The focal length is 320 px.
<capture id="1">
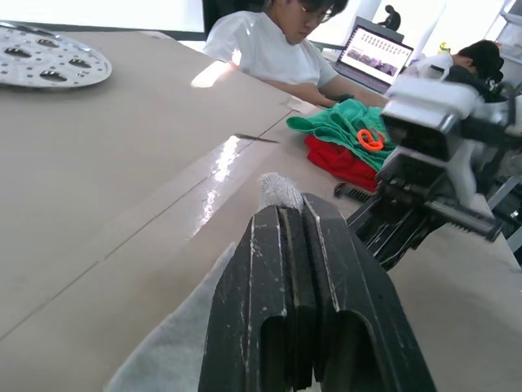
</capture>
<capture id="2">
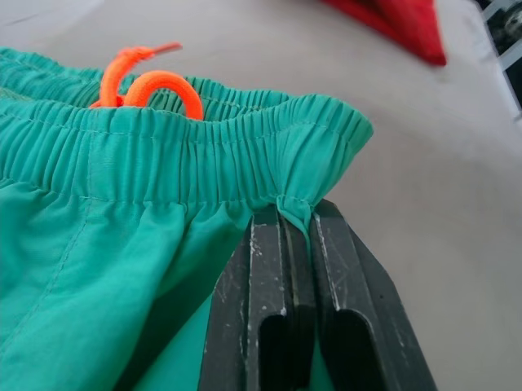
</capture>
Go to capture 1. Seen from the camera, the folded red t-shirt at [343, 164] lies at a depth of 44.4 centimeters.
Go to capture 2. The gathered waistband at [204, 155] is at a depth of 10.3 centimeters.
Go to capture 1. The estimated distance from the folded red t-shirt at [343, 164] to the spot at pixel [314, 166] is 4.0 centimeters.
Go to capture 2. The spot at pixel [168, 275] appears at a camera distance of 9.0 centimeters.
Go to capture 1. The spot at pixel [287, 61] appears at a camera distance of 97.6 centimeters.
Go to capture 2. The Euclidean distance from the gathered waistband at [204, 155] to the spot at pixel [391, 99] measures 18.9 centimeters.
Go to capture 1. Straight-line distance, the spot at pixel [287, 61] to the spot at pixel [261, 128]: 55.5 centimeters.
